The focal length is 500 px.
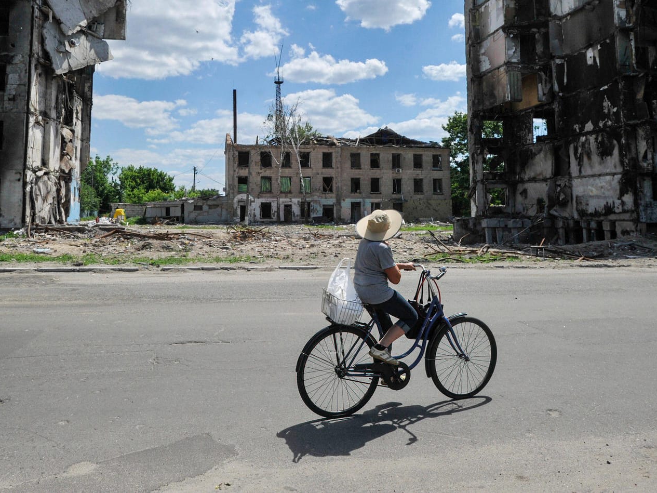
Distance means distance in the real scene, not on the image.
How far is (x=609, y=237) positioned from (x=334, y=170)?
33.8m

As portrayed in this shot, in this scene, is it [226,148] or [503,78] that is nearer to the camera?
[503,78]

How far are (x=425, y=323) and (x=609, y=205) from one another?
29429mm

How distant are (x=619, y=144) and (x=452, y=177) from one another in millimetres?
32467

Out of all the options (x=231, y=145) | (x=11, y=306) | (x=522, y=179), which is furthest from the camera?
(x=231, y=145)

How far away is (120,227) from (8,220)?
6.08m

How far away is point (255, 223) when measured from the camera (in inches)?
2126

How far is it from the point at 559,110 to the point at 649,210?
9204mm

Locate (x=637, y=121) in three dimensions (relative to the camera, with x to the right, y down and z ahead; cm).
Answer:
(1763, -714, 2766)

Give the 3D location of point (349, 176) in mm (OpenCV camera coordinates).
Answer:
(2517, -8029, 58117)

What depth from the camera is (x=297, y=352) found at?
5895 millimetres

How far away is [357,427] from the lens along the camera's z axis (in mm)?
3944

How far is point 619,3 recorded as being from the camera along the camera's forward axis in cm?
2884

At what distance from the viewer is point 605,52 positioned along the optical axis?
96.4ft

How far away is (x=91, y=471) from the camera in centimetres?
330

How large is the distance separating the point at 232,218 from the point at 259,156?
7.66 m

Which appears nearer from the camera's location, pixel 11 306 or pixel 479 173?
pixel 11 306

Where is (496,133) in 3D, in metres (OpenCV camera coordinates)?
(18.05, -12.07, 52.90)

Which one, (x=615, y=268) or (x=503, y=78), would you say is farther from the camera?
(x=503, y=78)

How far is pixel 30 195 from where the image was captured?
28.7m

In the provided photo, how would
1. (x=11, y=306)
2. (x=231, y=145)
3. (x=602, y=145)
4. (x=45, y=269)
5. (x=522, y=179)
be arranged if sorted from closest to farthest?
1. (x=11, y=306)
2. (x=45, y=269)
3. (x=602, y=145)
4. (x=522, y=179)
5. (x=231, y=145)

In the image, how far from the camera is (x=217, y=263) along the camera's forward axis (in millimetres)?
16185

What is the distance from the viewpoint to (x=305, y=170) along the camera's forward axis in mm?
57791
